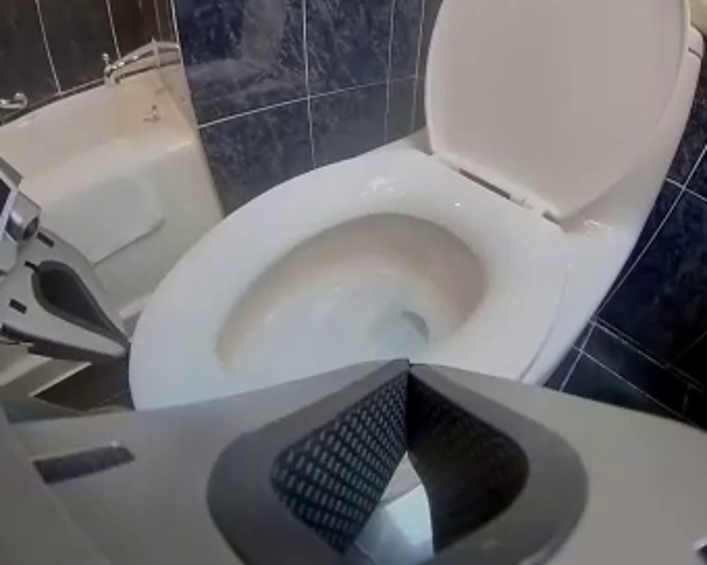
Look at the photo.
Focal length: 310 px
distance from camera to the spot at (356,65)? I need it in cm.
59.4
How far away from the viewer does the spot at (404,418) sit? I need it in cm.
11.2
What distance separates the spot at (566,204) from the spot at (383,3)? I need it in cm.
58.6
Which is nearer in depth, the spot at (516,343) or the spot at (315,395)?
spot at (315,395)
